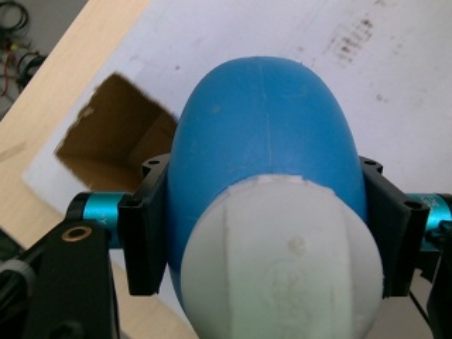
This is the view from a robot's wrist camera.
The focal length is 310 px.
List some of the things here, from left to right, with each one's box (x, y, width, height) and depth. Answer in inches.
1. black cable: [17, 52, 30, 40]; 43.3 in
2. brown cardboard box: [56, 75, 121, 117]; 14.1 in

